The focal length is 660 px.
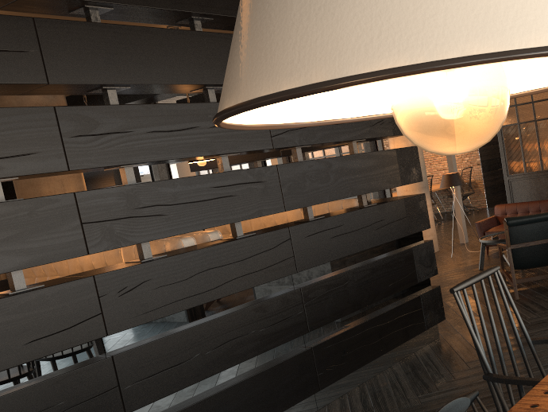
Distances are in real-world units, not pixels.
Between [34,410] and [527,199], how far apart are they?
29.2 feet

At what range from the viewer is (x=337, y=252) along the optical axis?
4.50 meters

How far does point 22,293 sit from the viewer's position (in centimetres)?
321

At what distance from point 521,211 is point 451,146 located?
346 inches

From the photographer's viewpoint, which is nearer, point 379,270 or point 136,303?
point 136,303

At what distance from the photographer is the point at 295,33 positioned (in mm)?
413

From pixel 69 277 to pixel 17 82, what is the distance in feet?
2.97

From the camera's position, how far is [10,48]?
130 inches

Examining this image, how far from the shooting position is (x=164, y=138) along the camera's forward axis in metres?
3.73

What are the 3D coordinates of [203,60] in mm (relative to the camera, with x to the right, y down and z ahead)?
(-354, -796, 3944)

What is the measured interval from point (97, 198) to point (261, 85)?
3.13m

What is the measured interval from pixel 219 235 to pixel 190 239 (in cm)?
20

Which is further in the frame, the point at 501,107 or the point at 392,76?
the point at 501,107

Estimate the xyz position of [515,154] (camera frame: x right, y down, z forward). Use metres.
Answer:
(3.91, -0.89, 10.49)

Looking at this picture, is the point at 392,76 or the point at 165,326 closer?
the point at 392,76

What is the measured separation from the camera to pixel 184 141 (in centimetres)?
381

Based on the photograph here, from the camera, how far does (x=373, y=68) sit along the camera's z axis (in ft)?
1.22

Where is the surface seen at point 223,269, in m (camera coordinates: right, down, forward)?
(-0.25, 0.35, 3.89)

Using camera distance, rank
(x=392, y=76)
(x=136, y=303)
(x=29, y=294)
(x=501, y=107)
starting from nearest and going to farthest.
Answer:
(x=392, y=76) → (x=501, y=107) → (x=29, y=294) → (x=136, y=303)

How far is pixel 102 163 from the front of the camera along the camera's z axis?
350cm

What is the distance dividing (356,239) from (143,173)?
40.6 ft

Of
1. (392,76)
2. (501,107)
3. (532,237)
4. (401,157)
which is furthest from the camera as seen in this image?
(532,237)

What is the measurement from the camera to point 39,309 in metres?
3.25
